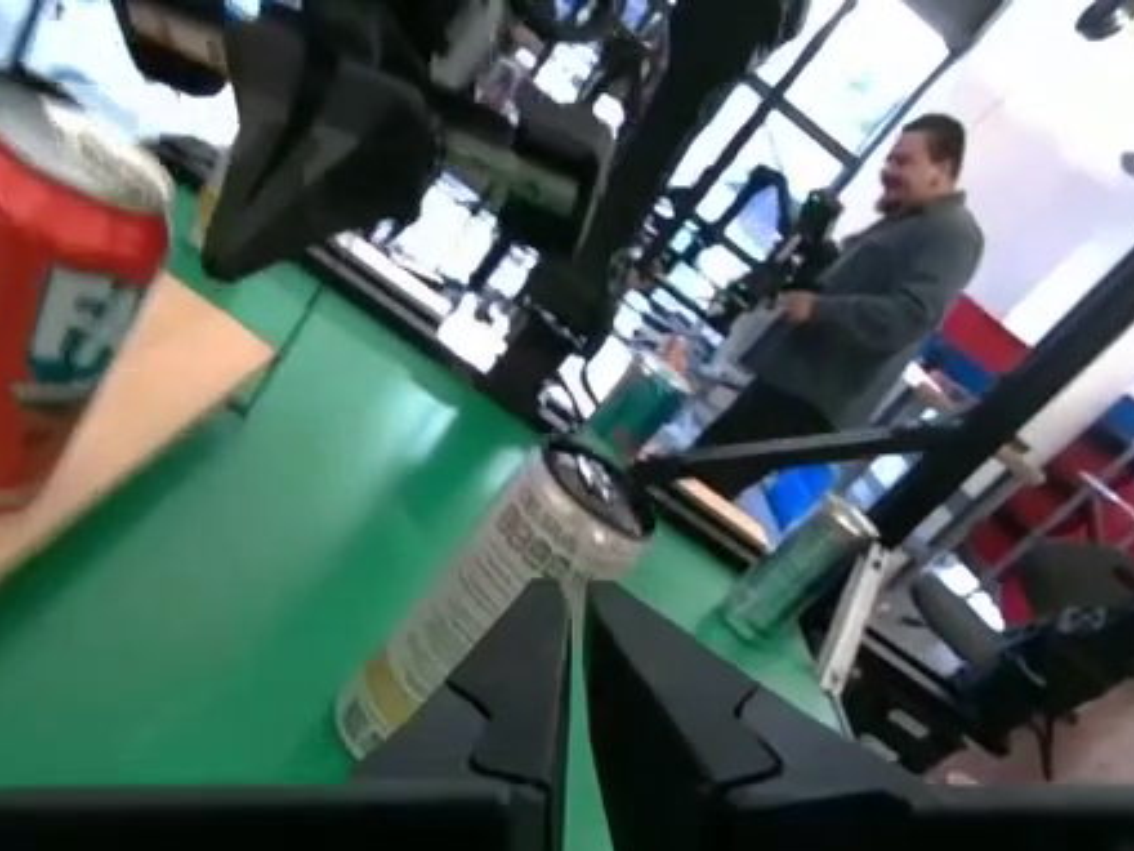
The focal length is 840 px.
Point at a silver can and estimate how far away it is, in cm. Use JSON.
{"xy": [802, 568], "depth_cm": 72.2}
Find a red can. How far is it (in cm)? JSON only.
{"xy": [29, 248], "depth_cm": 22.9}
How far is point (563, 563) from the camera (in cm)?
30.5
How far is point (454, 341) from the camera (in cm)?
82.7
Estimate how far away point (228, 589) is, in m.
0.402
